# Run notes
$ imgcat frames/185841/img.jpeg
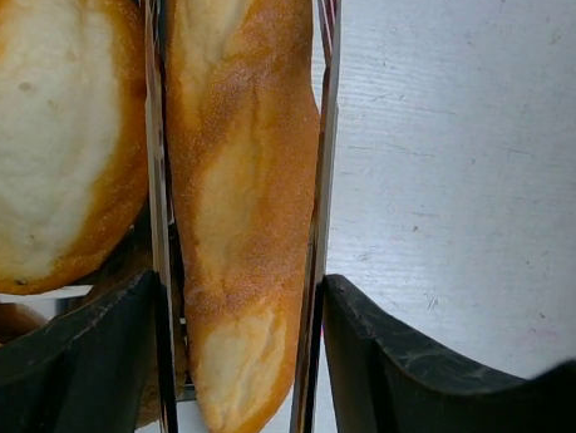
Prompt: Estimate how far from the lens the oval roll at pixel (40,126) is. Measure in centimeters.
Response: 18

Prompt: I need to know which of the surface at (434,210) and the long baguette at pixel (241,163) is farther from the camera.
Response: surface at (434,210)

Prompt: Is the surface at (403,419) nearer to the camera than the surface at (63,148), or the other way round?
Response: surface at (403,419)

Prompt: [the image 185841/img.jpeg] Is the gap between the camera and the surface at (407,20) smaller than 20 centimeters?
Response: no

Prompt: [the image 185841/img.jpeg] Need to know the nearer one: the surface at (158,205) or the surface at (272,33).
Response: surface at (272,33)

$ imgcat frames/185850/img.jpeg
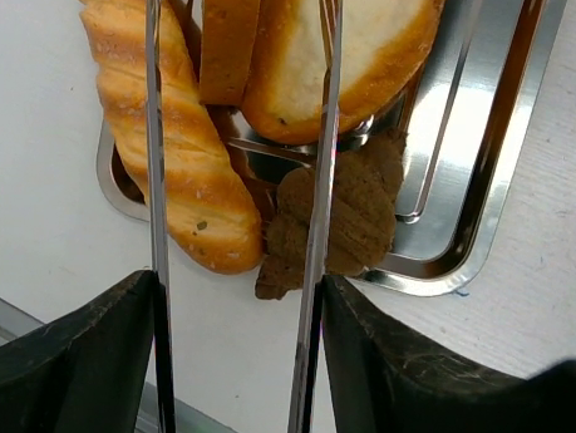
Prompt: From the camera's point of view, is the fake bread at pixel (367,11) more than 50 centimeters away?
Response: no

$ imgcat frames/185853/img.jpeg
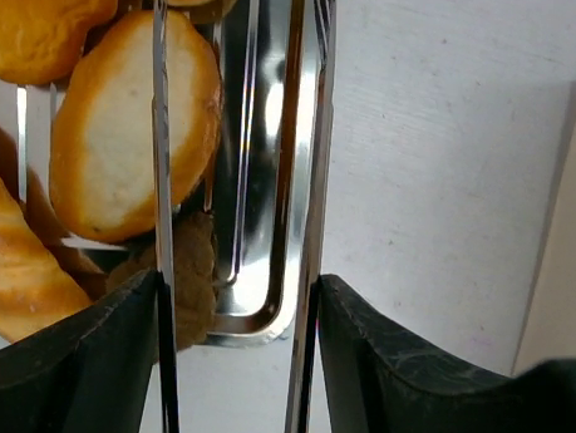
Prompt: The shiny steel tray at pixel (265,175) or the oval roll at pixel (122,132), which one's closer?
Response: oval roll

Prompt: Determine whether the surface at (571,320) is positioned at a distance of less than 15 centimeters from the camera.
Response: no

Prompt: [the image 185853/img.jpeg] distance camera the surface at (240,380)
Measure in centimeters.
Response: 36

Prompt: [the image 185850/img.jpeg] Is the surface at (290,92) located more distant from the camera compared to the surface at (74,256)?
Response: no

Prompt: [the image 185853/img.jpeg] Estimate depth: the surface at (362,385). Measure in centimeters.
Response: 9

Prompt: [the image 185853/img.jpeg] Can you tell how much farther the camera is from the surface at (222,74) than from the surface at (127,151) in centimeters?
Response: 5

